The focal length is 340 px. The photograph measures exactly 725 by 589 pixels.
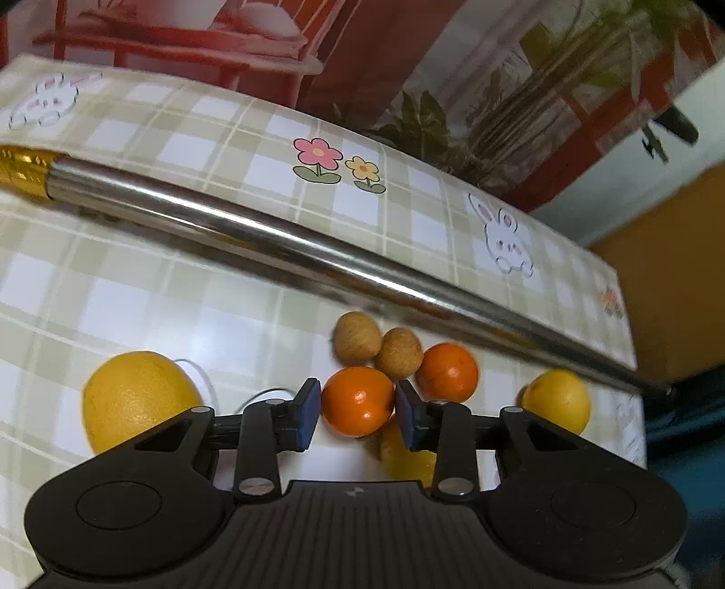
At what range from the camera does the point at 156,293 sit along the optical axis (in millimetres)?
155

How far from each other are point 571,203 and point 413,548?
3.685ft

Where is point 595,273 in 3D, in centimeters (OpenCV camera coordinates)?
(34.3, -4.9, 39.6)

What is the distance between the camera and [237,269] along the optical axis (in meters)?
0.180

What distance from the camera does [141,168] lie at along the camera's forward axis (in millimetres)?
174

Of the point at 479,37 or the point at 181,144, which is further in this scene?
the point at 479,37

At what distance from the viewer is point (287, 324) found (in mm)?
182

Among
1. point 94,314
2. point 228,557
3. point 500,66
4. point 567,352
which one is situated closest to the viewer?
point 228,557

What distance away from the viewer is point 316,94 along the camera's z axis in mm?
402

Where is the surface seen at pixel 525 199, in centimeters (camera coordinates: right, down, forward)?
(32.4, -20.6, 56.5)

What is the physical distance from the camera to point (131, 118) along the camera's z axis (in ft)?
0.602

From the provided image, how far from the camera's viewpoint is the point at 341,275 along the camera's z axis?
185 millimetres

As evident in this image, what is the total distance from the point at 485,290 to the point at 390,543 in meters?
0.245

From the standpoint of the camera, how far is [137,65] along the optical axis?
0.995 ft

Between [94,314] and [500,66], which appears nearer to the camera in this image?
[94,314]

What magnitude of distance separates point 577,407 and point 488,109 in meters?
0.414

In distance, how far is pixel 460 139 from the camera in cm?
46.1

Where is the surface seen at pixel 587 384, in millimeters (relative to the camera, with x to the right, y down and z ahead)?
(242, 80, 288)

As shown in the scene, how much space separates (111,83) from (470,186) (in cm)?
36.4

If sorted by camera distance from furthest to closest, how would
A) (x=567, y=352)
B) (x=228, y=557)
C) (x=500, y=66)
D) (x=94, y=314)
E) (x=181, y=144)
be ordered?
(x=500, y=66) → (x=567, y=352) → (x=181, y=144) → (x=94, y=314) → (x=228, y=557)

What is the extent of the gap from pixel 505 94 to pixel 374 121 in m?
0.198

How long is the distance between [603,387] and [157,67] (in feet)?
2.269

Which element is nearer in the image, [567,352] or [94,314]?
[94,314]
